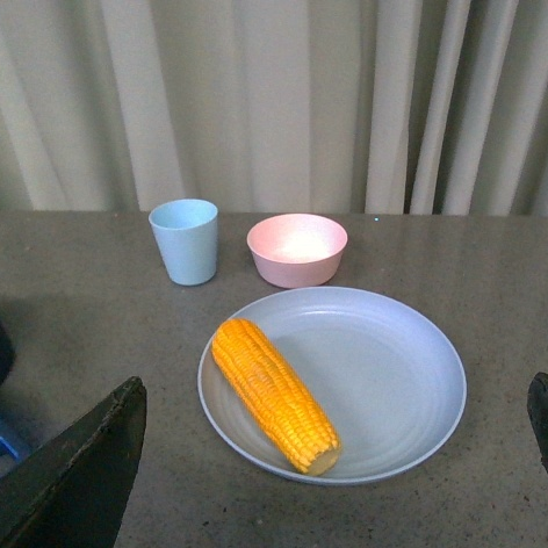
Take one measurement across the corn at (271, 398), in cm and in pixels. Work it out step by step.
Real size: about 4.5 cm
Endpoints: (250, 414), (300, 379)
Size in pixels = sqrt((300 - 250)^2 + (414 - 379)^2) = 61 px
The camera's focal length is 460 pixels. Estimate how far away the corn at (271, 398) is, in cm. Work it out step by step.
Distance from the camera = focal length * real size / size in pixels = 460 * 4.5 / 61 = 33.9 cm
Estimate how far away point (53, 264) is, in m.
0.592
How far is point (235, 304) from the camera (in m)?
0.519
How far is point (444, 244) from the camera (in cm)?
63.4
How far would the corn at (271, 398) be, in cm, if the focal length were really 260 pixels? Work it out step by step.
Distance from the camera = focal length * real size / size in pixels = 260 * 4.5 / 61 = 19.2 cm
